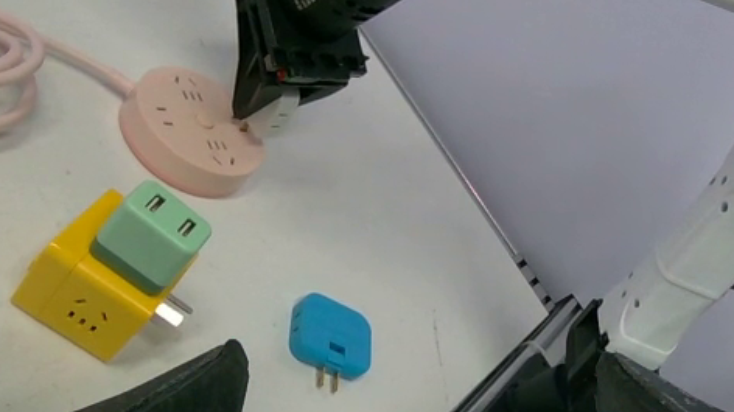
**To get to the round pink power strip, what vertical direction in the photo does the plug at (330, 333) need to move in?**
up

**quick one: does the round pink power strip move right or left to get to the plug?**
right

